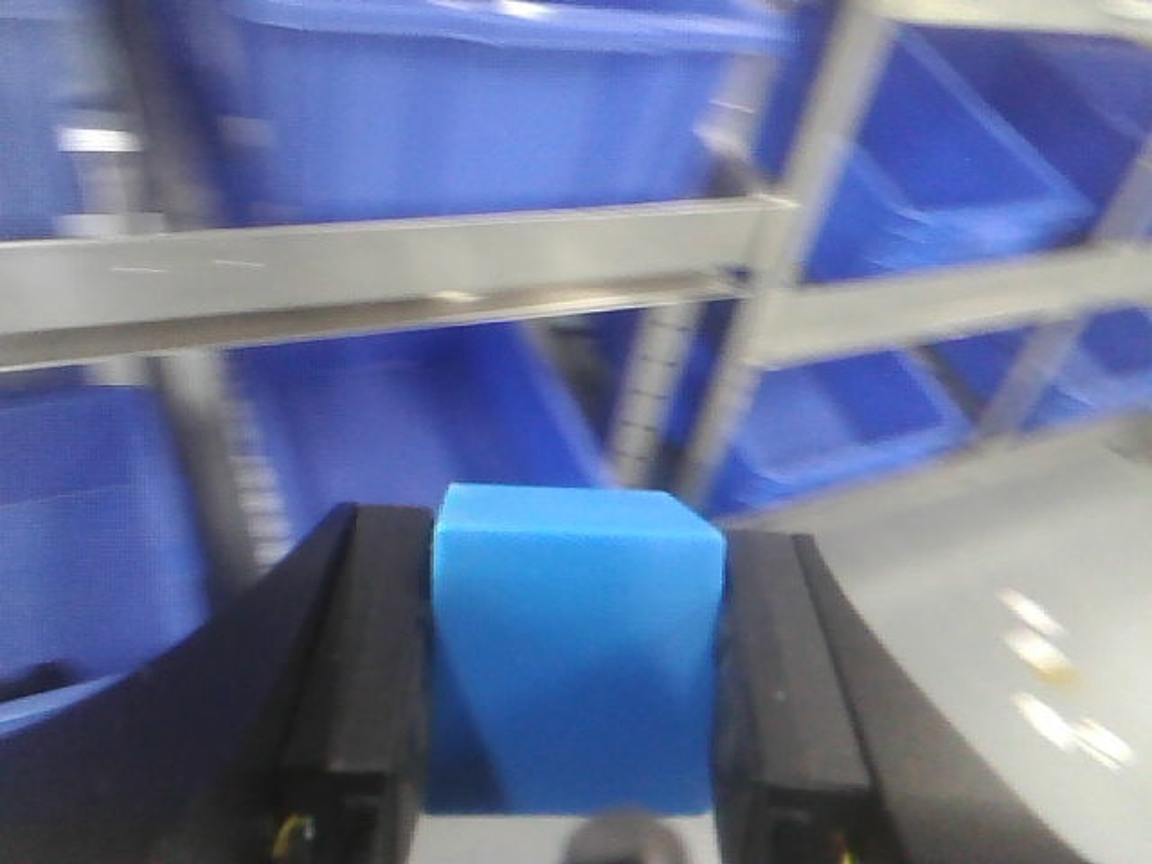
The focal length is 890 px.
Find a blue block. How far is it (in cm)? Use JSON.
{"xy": [578, 594], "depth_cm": 10.4}
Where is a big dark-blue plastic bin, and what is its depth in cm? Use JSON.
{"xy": [101, 566], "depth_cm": 96.6}
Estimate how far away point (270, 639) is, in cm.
8.4
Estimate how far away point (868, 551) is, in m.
1.672
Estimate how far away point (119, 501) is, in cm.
102.6
